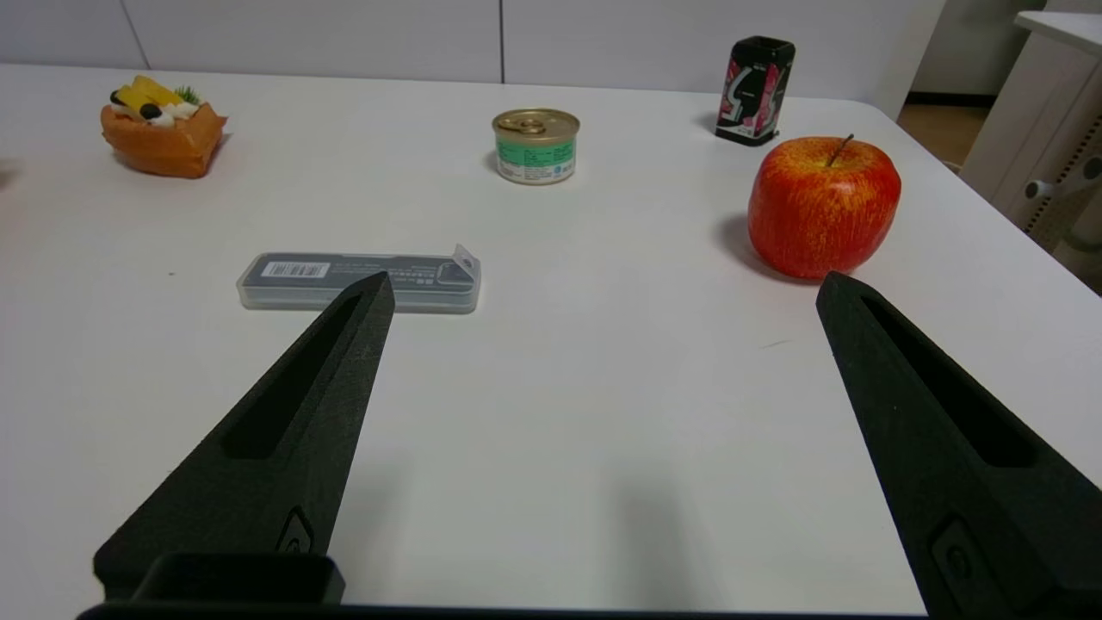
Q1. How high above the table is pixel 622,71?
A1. It's 1.7 centimeters up.

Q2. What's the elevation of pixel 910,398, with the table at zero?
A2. Its height is 13.2 centimeters.

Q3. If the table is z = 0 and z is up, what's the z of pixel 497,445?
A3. Its height is 0.0 centimeters.

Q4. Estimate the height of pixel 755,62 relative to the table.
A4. It's 6.7 centimeters up.

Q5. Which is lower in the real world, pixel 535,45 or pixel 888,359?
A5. Pixel 535,45 is lower.

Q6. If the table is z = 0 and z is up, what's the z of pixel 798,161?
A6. Its height is 6.8 centimeters.

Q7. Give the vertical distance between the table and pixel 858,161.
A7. Its height is 7.2 centimeters.

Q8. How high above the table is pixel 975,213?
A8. Its height is 0.0 centimeters.

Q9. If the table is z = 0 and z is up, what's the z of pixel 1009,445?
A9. Its height is 13.3 centimeters.

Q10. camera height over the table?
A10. It's 19.5 centimeters up.

